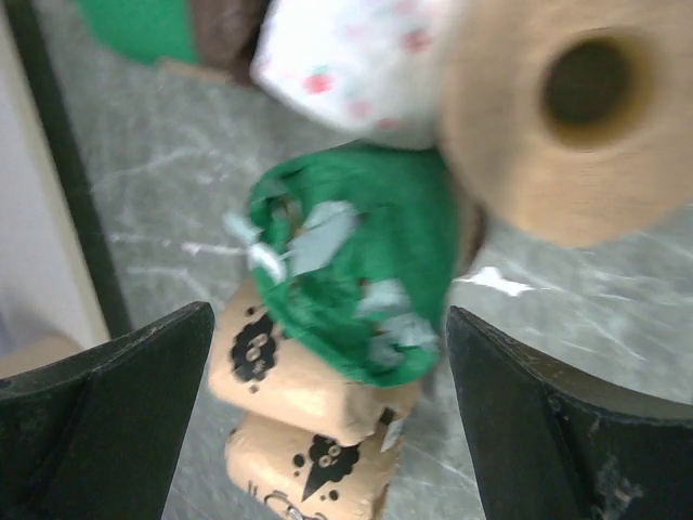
Rotate the picture 270 degrees clockwise. Does the pink-dotted white roll near <357, 64> end up above or below the plain tan roll near <569, 107>? -> below
If this photo were flipped left-to-right, would the plain tan roll near <569, 107> appear to the left or right of the pink-dotted white roll near <357, 64>? -> left
